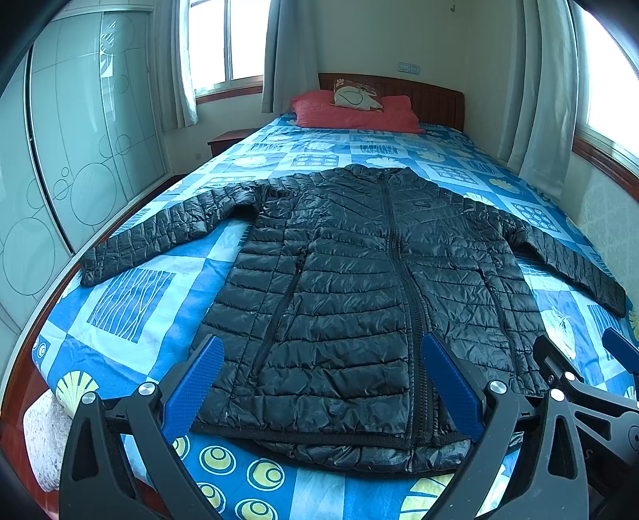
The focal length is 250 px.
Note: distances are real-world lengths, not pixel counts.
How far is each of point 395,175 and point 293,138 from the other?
2.286 ft

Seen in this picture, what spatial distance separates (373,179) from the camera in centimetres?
62.6

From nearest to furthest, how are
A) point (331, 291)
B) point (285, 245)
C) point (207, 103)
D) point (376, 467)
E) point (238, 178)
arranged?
point (376, 467), point (331, 291), point (285, 245), point (238, 178), point (207, 103)

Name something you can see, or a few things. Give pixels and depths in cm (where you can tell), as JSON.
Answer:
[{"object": "small pale cushion", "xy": [356, 96], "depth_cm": 131.9}, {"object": "wooden headboard", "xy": [435, 100], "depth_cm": 144.9}, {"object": "black puffer jacket", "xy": [360, 288], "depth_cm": 32.2}, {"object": "glass wardrobe door", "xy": [80, 152]}, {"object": "bed", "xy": [132, 304], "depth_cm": 30.8}]

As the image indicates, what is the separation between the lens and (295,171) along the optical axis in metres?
0.727

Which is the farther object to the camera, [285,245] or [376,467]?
[285,245]

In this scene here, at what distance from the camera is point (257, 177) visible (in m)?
0.696

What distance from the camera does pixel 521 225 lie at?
442mm

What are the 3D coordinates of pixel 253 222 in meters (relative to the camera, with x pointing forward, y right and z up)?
(0.478, -0.140, 0.090)

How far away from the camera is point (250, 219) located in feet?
1.597

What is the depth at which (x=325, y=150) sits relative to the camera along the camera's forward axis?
92.0 centimetres

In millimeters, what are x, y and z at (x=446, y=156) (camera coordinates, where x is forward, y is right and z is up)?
(967, 589, 519)

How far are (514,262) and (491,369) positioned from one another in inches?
10.62

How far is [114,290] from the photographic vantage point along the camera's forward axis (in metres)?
0.327

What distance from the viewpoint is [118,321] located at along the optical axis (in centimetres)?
28.0

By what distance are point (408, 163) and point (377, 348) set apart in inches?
30.78

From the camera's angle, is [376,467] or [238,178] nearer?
[376,467]

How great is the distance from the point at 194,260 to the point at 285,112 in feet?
5.731
